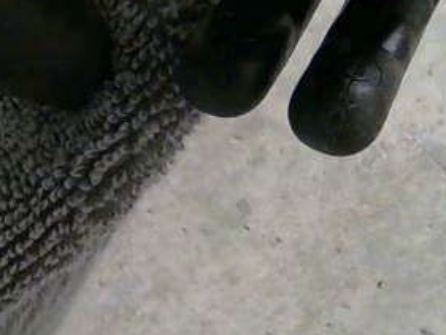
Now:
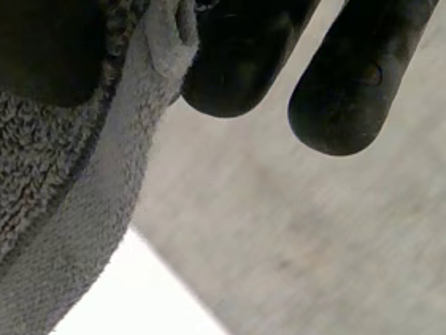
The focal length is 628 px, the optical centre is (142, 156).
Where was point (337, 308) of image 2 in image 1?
out of view
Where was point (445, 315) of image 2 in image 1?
out of view
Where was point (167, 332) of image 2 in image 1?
out of view
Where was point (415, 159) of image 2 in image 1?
out of view
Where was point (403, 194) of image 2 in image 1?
out of view
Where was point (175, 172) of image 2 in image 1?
out of view
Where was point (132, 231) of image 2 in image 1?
out of view
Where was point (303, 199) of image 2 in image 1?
out of view
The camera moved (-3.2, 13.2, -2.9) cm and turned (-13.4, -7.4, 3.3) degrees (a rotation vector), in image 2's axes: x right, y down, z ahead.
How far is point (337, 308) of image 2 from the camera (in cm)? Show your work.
Match in image 1: out of view, so can't triangulate
Depth ≈ 67.8 cm
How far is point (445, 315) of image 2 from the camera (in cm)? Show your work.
Match in image 1: out of view, so can't triangulate
Depth ≈ 63.9 cm
